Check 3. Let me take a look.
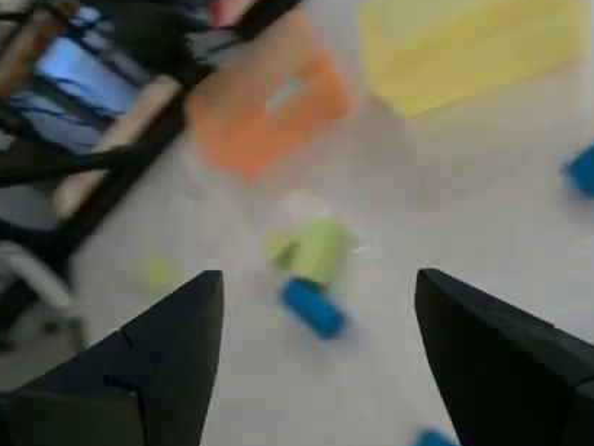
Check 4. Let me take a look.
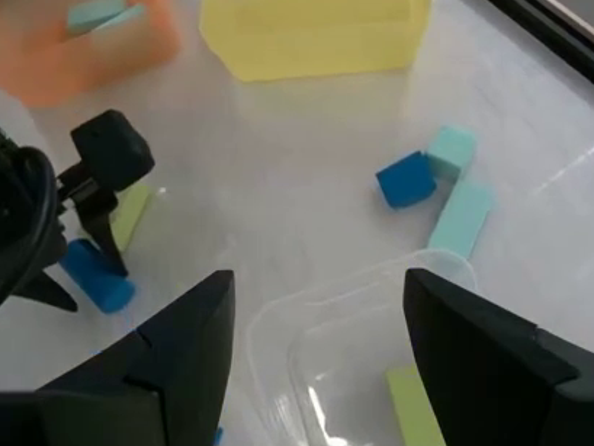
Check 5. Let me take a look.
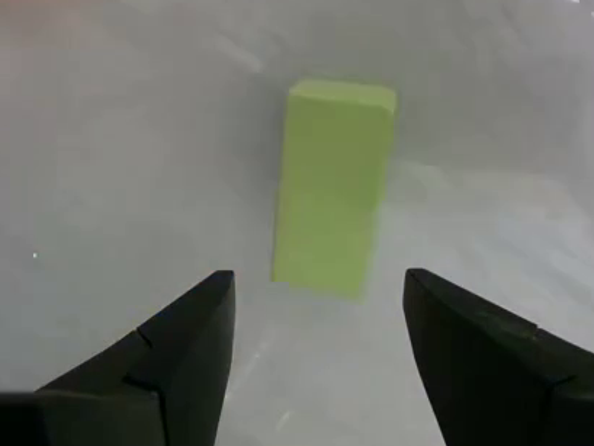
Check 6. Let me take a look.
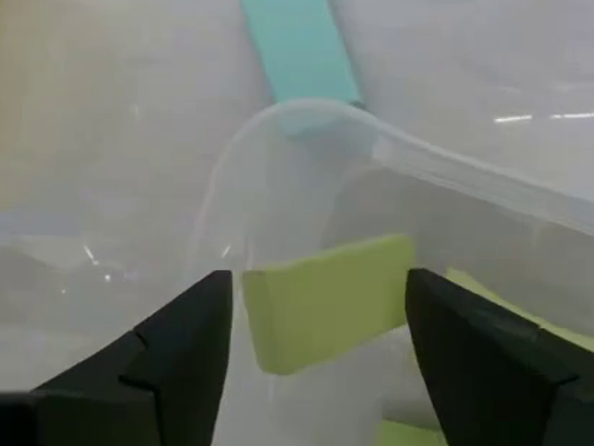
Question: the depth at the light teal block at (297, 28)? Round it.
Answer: About 7 inches

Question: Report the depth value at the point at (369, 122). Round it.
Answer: About 7 inches

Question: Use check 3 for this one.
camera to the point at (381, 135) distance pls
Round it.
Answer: About 20 inches

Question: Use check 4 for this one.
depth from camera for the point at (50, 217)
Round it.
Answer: About 10 inches

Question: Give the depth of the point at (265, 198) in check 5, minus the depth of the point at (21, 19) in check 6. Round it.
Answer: -2 inches

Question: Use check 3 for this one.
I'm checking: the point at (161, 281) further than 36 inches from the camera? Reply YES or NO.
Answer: NO

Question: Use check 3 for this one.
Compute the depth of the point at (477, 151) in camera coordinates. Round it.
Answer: About 17 inches

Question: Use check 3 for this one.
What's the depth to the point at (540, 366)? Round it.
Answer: About 3 inches

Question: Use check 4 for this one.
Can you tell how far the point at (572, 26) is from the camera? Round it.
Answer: About 15 inches

